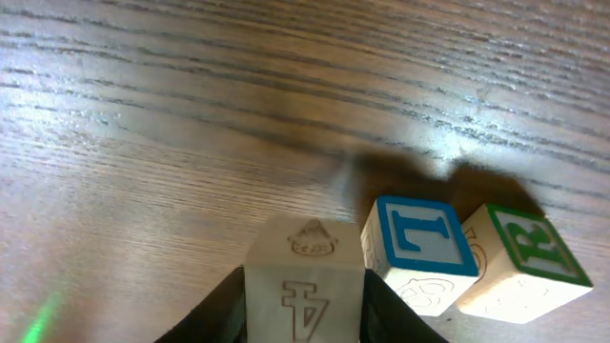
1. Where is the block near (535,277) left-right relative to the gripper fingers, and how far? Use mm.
72 millimetres to the right, approximately.
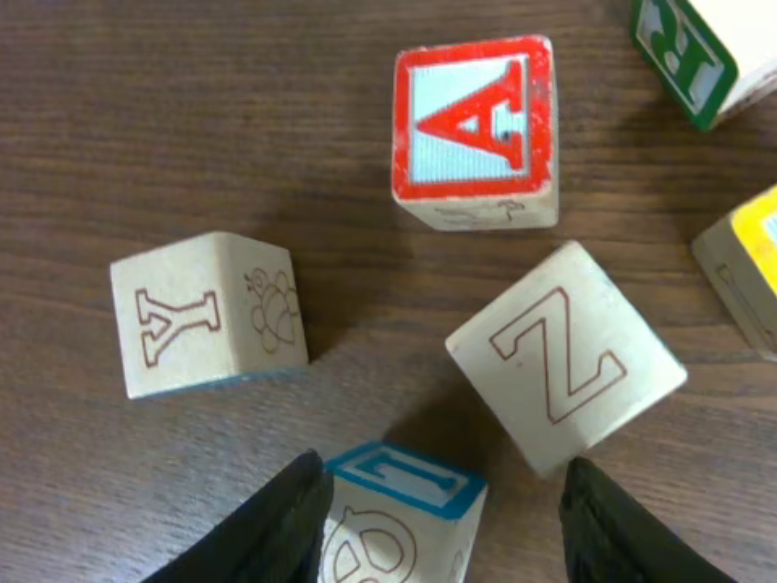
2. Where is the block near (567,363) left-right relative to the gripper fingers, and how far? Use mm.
22 millimetres to the right, approximately.
